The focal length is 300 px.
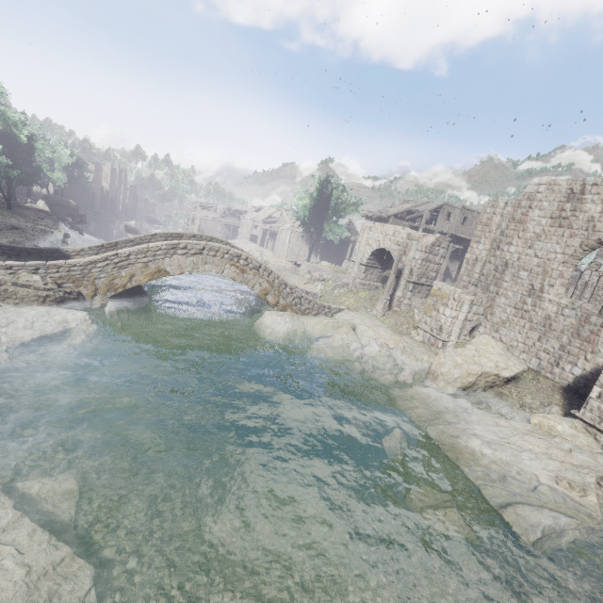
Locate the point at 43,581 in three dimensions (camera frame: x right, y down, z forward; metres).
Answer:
(-4.39, 4.78, 5.14)

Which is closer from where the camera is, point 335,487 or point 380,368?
point 335,487

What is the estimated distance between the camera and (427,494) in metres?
8.61

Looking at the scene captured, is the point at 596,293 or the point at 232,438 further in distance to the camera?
the point at 596,293

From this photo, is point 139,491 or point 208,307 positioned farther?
point 208,307

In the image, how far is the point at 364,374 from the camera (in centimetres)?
1533

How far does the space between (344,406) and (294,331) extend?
6.92 metres

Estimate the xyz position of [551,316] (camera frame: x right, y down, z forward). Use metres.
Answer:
(12.74, 0.74, 15.35)

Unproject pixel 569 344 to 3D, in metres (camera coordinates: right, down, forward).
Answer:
(12.93, 2.07, 14.55)

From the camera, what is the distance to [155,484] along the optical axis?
25.2 ft

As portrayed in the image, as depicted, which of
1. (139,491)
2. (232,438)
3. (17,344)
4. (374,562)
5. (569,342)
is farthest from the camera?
(569,342)

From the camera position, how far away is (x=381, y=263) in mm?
28156

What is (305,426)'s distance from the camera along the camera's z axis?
11109 mm

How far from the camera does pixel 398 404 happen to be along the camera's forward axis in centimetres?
1304

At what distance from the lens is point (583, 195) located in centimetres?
1467

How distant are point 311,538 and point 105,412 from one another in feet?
23.9

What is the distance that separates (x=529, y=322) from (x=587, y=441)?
6777 mm

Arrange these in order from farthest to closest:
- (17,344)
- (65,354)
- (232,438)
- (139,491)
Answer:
1. (65,354)
2. (17,344)
3. (232,438)
4. (139,491)

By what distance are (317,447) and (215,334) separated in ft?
32.1

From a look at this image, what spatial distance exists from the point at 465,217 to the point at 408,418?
28.9 meters

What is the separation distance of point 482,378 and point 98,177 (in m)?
85.1

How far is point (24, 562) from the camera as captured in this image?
5250mm

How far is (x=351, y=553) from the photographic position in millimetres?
7012
